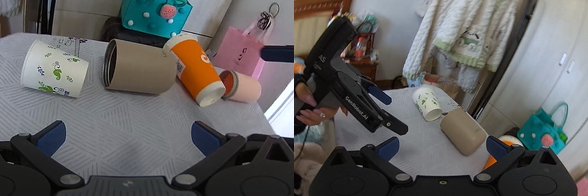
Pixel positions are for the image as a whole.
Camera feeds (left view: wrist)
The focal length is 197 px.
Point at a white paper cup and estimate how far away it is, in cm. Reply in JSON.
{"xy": [54, 72], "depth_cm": 23.0}
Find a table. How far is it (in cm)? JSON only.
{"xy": [124, 119], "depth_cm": 26.9}
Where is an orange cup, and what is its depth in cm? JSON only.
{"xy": [196, 69], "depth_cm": 33.7}
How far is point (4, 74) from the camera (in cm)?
25.5
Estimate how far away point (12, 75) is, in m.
0.260
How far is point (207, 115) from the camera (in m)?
0.331
